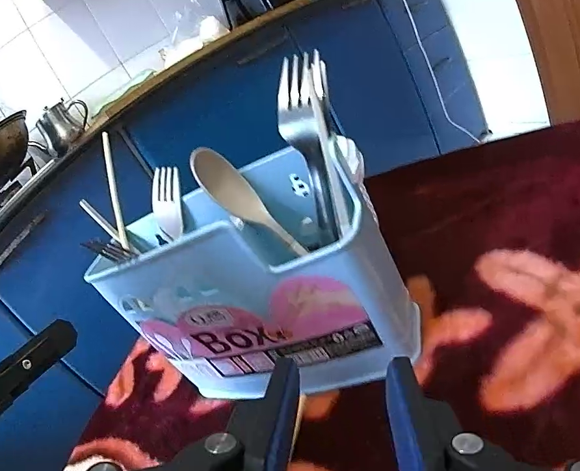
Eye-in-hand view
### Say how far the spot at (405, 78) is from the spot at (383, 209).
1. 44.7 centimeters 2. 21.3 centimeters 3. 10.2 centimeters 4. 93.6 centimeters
4

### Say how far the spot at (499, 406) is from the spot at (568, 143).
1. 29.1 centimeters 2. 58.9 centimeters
1

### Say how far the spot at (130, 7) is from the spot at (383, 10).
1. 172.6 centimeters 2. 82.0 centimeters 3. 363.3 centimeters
2

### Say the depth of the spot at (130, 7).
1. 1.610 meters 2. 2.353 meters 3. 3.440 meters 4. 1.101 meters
4

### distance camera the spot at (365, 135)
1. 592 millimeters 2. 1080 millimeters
2

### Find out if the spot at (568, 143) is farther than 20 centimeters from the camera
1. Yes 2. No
1

